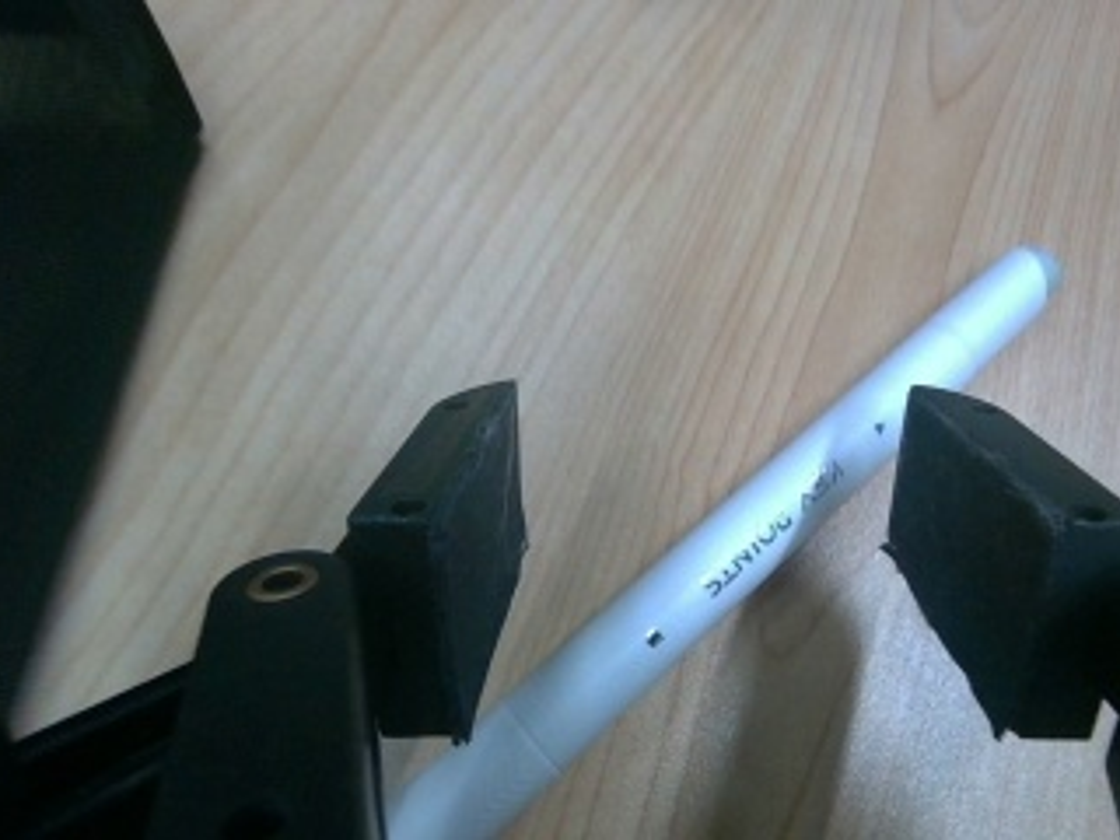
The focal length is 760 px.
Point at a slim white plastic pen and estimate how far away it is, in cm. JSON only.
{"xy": [775, 526], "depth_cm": 11.7}
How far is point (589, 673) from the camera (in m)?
0.106
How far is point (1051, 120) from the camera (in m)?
0.167
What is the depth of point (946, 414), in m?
0.090
